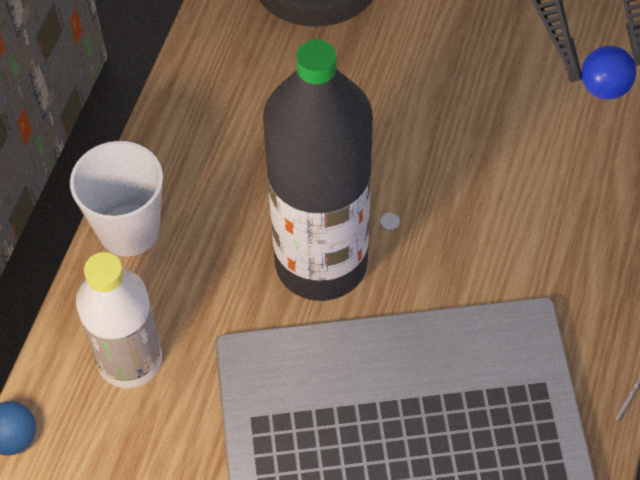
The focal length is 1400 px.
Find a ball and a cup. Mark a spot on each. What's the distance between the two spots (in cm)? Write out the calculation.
Ball: at (608, 72), depth ≈ 108.6 cm
Cup: at (120, 192), depth ≈ 133.1 cm
Gap in the image plane ≈ 42.3 cm
Depth gap = 133.1 − 108.6 = 24.5 cm
Distance = √(gap in the image plane² + depth gap²) = √(42.3² + 24.5²) = 48.9 cm
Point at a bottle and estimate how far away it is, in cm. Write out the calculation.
Pixel: (118, 322)
Opposite edges: (85, 330), (150, 309)
Size in pixels = √((150 − 85)² + (330 − 309)²) = 68 px
Physical size ≈ 5.6 cm
Depth = focal length × physical size ÷ size in pixels = 1400 × 5.6 ÷ 68 = 115.3 cm
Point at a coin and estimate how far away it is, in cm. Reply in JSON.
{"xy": [390, 221], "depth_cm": 133.6}
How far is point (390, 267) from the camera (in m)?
1.313
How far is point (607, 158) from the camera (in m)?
1.372
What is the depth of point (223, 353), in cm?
125.6
